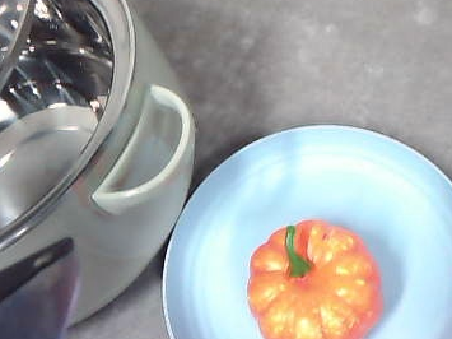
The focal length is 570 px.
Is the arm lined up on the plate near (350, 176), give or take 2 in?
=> No.
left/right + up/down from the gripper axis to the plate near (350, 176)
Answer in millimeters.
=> Right: 56 mm, then down: 93 mm.
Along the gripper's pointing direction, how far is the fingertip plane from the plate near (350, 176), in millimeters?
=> 245 mm.
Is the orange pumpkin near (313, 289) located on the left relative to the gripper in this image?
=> No.
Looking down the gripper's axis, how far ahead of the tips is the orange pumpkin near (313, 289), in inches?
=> 5.8 in.
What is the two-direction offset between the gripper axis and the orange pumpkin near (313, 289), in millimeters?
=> Right: 24 mm, then down: 117 mm.
